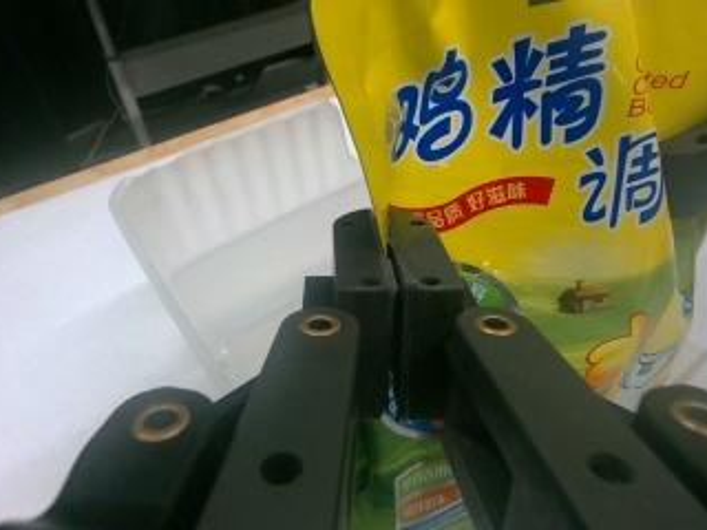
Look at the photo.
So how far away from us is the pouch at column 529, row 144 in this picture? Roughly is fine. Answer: 10 centimeters.
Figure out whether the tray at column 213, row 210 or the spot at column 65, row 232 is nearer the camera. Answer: The tray at column 213, row 210.
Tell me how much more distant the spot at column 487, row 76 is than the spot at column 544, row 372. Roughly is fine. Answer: 3 centimeters.
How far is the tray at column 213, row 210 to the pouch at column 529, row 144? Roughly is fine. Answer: 17 centimeters.
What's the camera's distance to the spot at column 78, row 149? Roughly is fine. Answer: 162 centimeters.
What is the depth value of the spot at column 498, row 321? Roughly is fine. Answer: 8 centimeters.
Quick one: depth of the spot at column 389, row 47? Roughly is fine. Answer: 9 centimeters.
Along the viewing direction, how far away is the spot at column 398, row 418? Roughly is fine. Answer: 9 centimeters.
